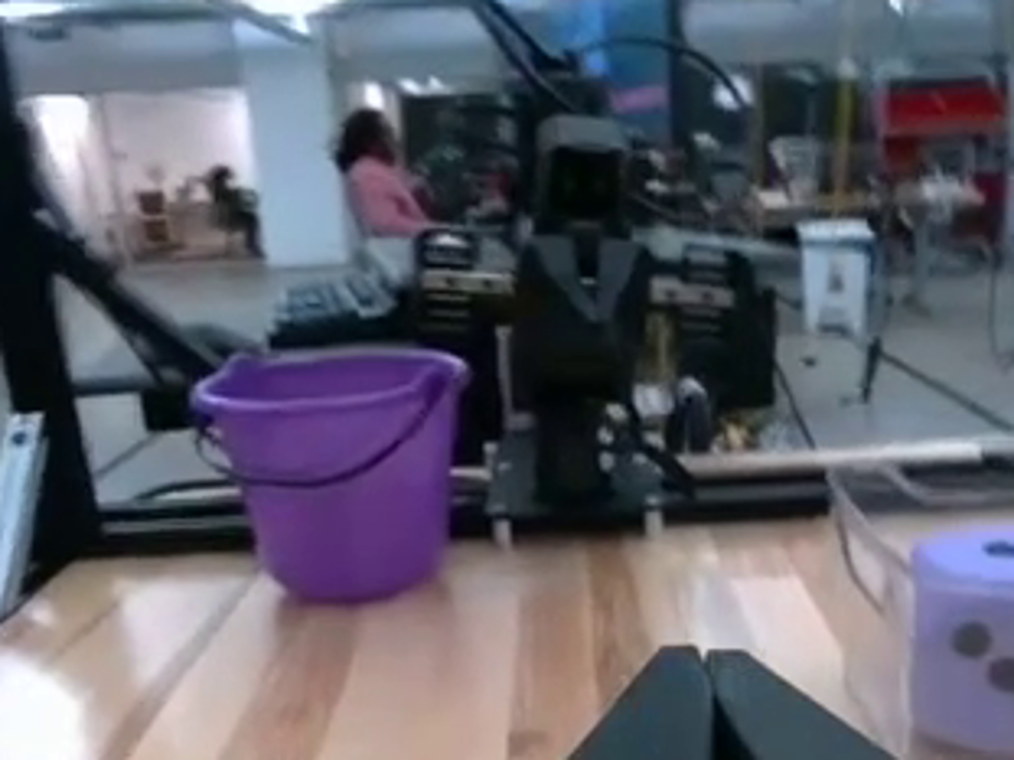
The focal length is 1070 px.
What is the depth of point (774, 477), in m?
0.836
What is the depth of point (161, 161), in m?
4.910
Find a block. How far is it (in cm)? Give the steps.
Position in the image: (1009, 582)
Opposite edges: (1009, 526), (1009, 755)
Apparent size = 755 - 526 = 229 px
Real size: about 10.1 cm
Depth = focal length * real size / apparent size = 1070 * 10.1 / 229 = 47.2 cm
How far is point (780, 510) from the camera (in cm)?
79.5
